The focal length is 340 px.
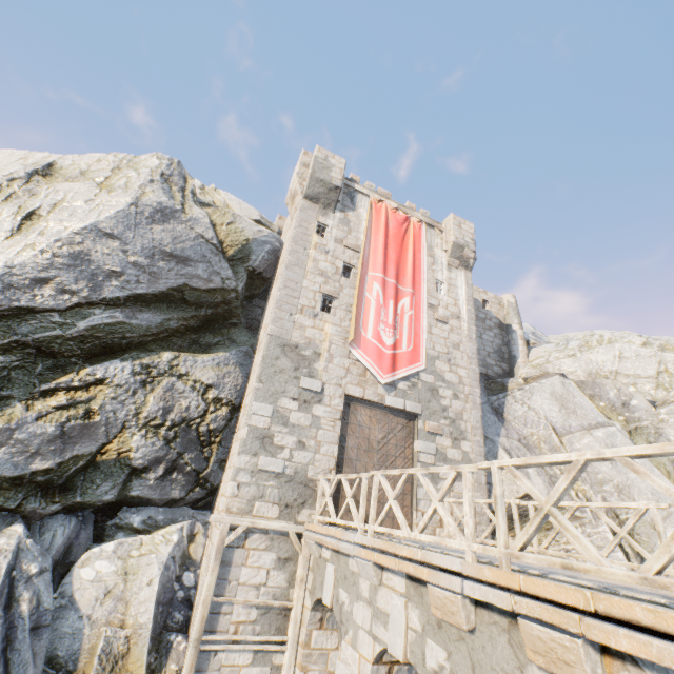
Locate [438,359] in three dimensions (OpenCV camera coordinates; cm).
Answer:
(416, 93, 1380)

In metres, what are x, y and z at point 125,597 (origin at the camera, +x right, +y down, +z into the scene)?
(-4.87, 6.01, 7.77)

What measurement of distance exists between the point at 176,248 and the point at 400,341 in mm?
8810

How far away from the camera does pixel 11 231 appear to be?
9141 millimetres

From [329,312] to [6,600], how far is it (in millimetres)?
10753

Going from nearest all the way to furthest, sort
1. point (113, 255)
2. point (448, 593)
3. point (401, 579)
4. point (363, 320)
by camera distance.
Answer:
point (448, 593), point (401, 579), point (113, 255), point (363, 320)

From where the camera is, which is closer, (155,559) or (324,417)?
(155,559)

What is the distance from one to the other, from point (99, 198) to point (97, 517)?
967 cm

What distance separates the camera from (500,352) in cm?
2014

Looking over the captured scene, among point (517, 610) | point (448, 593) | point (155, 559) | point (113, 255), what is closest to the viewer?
point (517, 610)

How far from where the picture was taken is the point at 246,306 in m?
14.5

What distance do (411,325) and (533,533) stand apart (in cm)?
1042

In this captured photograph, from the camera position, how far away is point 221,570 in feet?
27.0

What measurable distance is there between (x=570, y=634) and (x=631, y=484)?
46.7ft

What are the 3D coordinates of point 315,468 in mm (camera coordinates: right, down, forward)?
(-647, 3930, 10102)

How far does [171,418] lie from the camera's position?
10070mm

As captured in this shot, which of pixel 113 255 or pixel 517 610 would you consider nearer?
pixel 517 610

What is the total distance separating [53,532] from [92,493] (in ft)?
3.30

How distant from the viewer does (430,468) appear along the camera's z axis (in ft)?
17.5

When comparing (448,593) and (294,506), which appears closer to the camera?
(448,593)

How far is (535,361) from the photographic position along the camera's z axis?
19.5m

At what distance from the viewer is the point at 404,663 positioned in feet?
19.0

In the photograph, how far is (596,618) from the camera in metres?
2.94
